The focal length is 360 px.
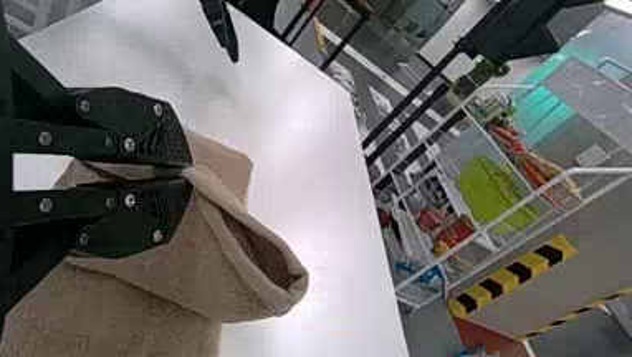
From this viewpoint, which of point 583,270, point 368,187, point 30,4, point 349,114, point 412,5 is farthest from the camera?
point 412,5

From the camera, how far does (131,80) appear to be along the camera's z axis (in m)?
0.512

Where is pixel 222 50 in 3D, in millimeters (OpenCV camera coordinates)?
(-201, -276, 762)

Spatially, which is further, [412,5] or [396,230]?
[412,5]

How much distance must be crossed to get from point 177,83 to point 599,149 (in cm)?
227.5

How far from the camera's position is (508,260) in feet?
6.866

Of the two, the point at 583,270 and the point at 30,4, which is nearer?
the point at 30,4

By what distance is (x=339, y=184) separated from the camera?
0.710 meters

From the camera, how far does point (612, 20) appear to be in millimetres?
2385

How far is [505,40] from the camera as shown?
2.032m

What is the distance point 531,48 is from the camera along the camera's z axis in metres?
2.073

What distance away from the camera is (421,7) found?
10372 mm

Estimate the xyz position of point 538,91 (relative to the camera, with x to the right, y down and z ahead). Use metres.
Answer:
(1.381, -0.540, 2.212)

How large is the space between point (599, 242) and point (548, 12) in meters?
1.265

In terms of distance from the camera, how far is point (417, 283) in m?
1.850

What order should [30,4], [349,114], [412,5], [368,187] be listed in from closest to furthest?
1. [368,187]
2. [349,114]
3. [30,4]
4. [412,5]

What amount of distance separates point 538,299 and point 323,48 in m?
3.760

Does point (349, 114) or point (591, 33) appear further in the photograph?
point (591, 33)

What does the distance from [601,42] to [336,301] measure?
2.855 metres

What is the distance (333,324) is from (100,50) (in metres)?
0.500

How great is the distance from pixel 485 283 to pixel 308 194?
198.0cm

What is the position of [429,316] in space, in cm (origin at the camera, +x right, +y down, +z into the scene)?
(66.3, 80.9, 211.7)

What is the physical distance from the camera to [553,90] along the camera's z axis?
1843mm
